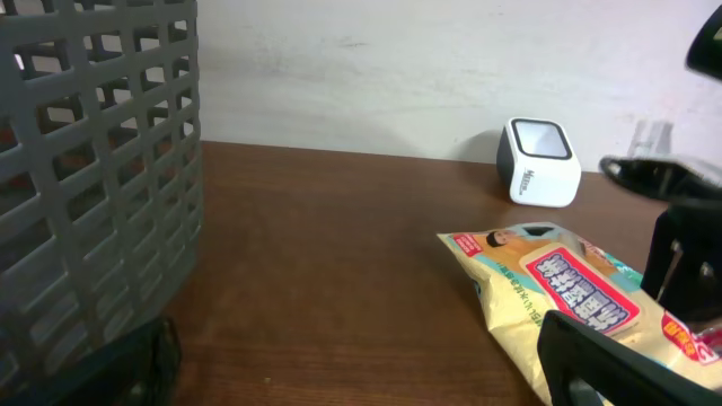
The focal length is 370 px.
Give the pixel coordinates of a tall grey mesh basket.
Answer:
(91,169)

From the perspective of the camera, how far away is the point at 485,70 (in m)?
0.556

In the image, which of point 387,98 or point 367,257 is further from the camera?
point 387,98

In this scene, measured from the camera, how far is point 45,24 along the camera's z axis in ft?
0.470

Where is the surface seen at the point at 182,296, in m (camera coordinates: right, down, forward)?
(-0.160, 0.082, 0.324)

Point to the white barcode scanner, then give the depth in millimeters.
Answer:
(540, 164), 486 millimeters

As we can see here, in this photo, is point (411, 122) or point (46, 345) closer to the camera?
point (46, 345)

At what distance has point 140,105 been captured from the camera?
0.698 feet

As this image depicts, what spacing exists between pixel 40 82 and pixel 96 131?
39 mm

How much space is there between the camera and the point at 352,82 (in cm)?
57.5

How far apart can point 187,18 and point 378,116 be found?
15.05 inches

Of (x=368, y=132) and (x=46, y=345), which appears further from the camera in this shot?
(x=368, y=132)

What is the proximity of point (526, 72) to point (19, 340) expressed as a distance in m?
0.621

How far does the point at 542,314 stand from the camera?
28.5 centimetres

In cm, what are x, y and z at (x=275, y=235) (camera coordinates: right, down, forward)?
(-9.6, 3.5, 41.1)

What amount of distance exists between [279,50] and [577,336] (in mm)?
569

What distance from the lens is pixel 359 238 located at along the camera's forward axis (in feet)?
1.373

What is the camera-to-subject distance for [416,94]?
0.580 meters

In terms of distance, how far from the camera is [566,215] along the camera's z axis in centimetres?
49.5

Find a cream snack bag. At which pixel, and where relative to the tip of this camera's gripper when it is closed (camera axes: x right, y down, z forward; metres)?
(553, 287), offset (0.158, 0.035, 0.204)
